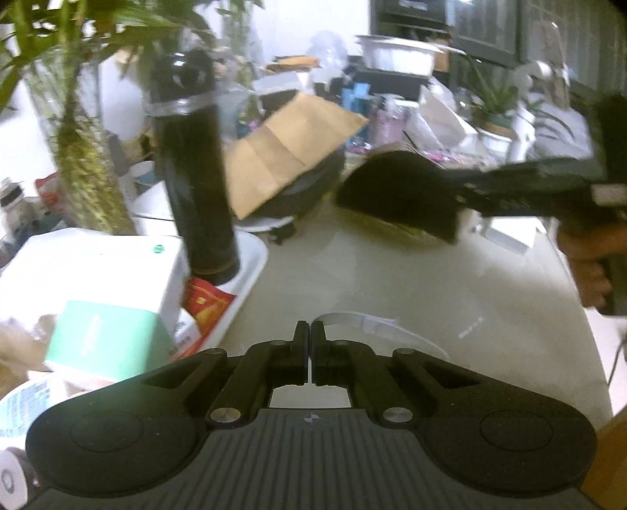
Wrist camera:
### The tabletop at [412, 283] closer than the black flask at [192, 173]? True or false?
false

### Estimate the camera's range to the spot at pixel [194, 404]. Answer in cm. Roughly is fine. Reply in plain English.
From the lens, the spot at pixel [194, 404] is about 6 cm away.

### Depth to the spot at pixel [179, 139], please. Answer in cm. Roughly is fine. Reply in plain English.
Seen from the camera, the spot at pixel [179, 139] lies at a depth of 23 cm.

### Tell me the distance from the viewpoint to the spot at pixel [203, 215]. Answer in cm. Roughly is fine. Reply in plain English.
The spot at pixel [203, 215] appears at a camera distance of 28 cm.

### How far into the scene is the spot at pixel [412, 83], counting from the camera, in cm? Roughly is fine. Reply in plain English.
The range from the camera to the spot at pixel [412, 83] is 65 cm.

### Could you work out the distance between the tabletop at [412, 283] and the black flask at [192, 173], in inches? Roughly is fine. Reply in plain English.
A string stretched from the tabletop at [412, 283] to the black flask at [192, 173] would measure 11 in.

